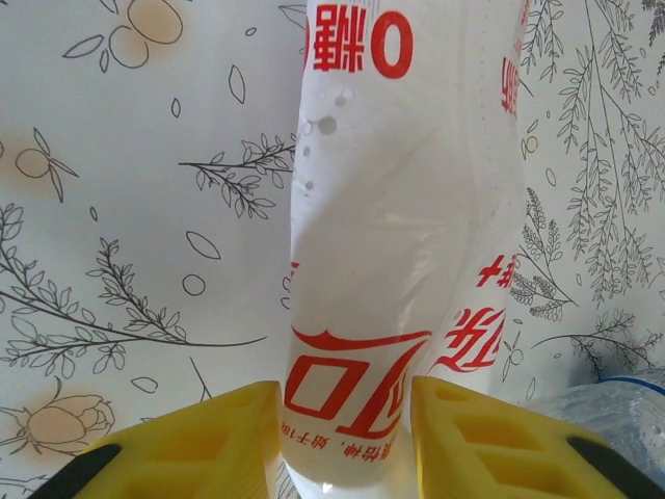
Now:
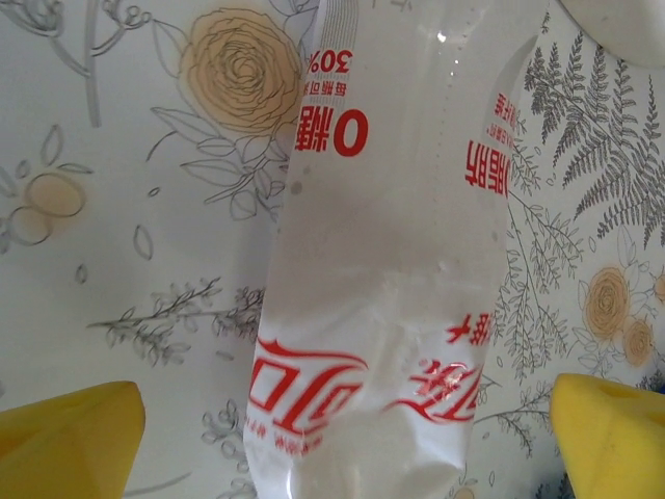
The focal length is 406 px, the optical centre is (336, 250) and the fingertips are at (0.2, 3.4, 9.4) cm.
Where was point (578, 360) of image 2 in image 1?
[658, 293]
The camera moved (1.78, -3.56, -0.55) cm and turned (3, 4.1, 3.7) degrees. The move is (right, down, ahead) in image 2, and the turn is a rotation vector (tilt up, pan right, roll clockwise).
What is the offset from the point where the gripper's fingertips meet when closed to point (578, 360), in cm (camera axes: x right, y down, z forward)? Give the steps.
In image 1: (658, 293)
Lens distortion: small
With the camera's turn undone = (658, 293) rotated by (-3, -4.1, -3.7) degrees = (617, 293)
Disparity in y = 293 - 360 = -67 px
Pixels from centre = 293 - 250 = 43 px
Depth = (focal length * move down - pixels from centre * move ahead) / disparity = (406 * (-3.56) - 43 * (-0.55)) / (-67) = (-1445.36 - (-23.65)) / (-67) = -1421.71 / (-67) = 21.2 cm
Right of the camera: about 12.8 cm
Down from the camera: about 5.8 cm
Offset = (right, down, depth) - fingertips = (12.8, 5.8, 21.2) - (0.2, 3.4, 9.4) = (12.6, 2.4, 11.8) cm
If I closed now, would that point be between the fingertips? no
